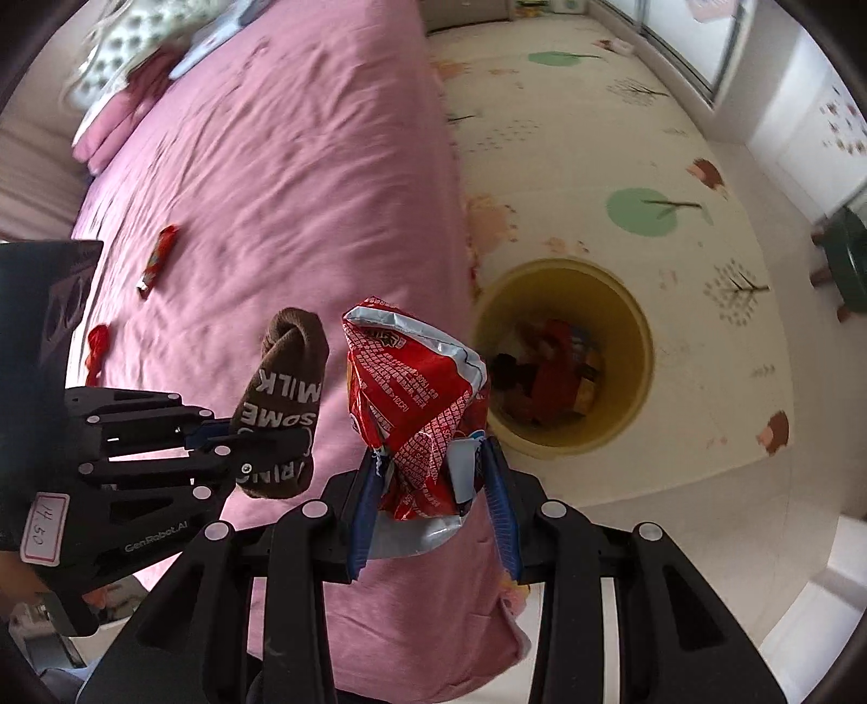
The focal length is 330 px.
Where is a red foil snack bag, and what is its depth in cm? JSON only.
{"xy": [413, 379], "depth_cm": 10.9}
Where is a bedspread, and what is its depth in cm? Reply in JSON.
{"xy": [299, 160], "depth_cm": 29.0}
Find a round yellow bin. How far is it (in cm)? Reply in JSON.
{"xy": [573, 292], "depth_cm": 51.8}
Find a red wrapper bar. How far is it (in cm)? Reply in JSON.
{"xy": [167, 238], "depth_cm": 32.4}
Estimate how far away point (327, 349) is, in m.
0.15
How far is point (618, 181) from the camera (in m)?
0.69
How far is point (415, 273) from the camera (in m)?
0.26
